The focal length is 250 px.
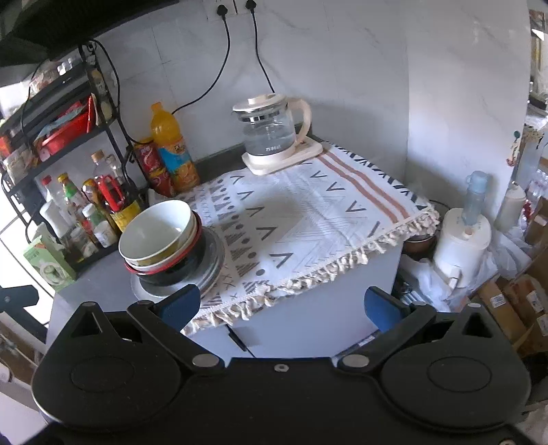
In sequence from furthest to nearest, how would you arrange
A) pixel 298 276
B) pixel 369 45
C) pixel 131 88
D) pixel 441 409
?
pixel 369 45, pixel 131 88, pixel 298 276, pixel 441 409

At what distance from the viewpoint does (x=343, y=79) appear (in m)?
0.810

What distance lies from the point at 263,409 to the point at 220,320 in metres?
0.412

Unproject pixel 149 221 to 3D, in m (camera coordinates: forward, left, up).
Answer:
(0.451, 0.258, 0.010)

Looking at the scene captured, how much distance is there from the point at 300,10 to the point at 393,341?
2.955 feet

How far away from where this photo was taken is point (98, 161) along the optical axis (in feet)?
1.599

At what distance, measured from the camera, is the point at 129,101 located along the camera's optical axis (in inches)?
22.45

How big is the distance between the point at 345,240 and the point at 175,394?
1.499ft

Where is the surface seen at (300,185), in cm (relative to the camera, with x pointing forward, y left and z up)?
(62.9, -4.7, 10.1)

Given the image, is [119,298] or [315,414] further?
[119,298]

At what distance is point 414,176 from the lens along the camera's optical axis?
1.189 metres

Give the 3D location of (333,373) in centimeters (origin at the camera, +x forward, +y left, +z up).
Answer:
(5.2, -1.2, -3.5)

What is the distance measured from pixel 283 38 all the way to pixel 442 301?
1.053m

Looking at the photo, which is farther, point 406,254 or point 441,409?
point 406,254

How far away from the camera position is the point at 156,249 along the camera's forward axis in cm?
44.5

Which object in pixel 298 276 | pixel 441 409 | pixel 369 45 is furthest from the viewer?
pixel 369 45

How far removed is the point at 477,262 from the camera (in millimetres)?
723

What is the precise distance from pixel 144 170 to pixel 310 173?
481 mm

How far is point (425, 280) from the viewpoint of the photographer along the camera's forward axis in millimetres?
803

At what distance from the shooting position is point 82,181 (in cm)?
60.1

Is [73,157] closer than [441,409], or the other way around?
[441,409]

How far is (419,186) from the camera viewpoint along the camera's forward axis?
1145 mm

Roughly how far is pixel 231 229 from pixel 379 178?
0.380m
